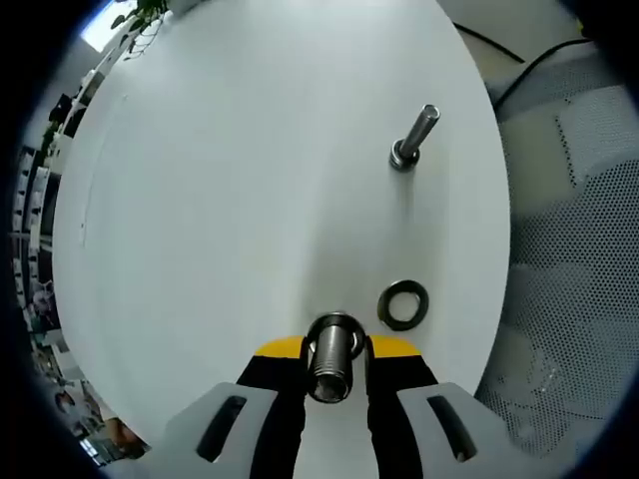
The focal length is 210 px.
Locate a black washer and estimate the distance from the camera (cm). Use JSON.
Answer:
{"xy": [403, 304], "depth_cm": 13.7}

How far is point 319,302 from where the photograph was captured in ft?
0.461

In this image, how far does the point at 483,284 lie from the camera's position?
0.440 ft

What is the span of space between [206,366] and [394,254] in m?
0.190

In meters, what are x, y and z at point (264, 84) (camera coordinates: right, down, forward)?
(-0.064, -0.149, 0.149)

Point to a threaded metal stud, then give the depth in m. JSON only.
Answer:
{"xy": [332, 356], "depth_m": 0.086}

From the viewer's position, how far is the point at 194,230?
0.148 metres

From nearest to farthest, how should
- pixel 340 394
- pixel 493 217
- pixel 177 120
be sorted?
pixel 340 394 < pixel 493 217 < pixel 177 120

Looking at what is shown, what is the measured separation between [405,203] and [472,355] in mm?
141

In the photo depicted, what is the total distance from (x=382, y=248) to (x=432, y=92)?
0.501 feet

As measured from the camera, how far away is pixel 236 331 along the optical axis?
0.471 feet

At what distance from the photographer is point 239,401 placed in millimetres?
51

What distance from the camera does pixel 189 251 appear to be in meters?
0.148

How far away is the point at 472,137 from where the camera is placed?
0.137 meters

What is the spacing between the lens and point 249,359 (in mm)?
142

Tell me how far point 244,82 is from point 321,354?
236mm

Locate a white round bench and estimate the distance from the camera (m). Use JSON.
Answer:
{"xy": [220, 180], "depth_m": 0.148}

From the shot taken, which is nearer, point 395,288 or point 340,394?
point 340,394

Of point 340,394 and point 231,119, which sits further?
point 231,119

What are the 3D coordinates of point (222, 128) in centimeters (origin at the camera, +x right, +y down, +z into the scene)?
(-9.8, -10.3, 15.0)
